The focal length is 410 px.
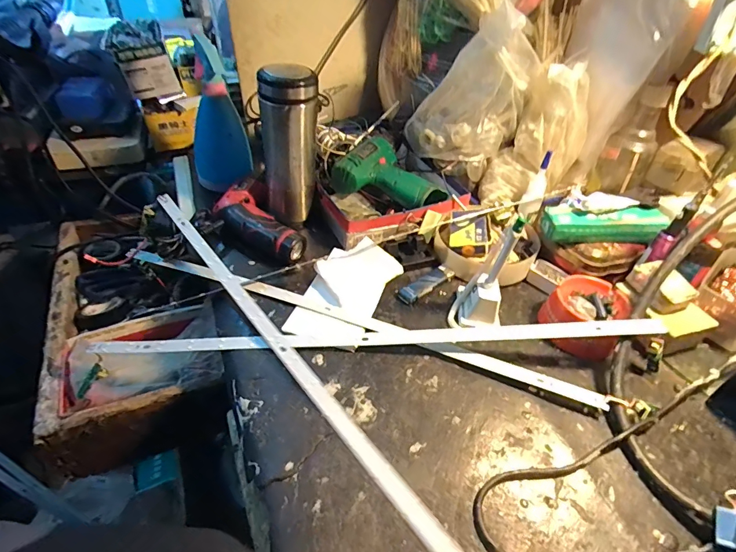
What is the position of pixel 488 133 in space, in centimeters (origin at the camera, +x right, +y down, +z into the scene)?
(16.5, -19.6, 56.9)

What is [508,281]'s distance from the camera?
20.34 inches

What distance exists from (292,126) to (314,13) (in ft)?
0.92

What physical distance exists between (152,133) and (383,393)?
614 millimetres

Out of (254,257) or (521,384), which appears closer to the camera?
(521,384)

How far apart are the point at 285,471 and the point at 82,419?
0.25 m

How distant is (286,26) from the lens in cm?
65.1

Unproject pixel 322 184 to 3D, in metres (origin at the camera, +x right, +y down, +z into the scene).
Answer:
(-0.066, -0.133, 0.599)

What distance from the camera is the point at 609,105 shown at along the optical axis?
21.04 inches

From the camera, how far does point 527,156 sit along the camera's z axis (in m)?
0.57

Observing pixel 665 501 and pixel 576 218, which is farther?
pixel 576 218

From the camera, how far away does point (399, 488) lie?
33.8 cm

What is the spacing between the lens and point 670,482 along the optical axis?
35.8 centimetres

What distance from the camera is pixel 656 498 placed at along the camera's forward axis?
13.69 inches

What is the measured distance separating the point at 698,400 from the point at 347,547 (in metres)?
0.38

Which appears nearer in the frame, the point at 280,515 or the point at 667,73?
the point at 280,515

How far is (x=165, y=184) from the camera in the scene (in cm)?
70.2

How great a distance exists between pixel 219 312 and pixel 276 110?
24.4cm

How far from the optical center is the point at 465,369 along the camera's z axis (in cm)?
43.2

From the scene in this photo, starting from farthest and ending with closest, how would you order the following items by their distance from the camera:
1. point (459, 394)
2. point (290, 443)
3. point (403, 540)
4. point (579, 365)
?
point (579, 365)
point (459, 394)
point (290, 443)
point (403, 540)

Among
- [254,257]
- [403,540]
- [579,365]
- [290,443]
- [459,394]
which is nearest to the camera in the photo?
[403,540]

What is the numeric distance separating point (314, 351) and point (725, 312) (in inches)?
17.64

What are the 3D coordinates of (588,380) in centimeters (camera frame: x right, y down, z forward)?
(23.2, 10.9, 43.6)
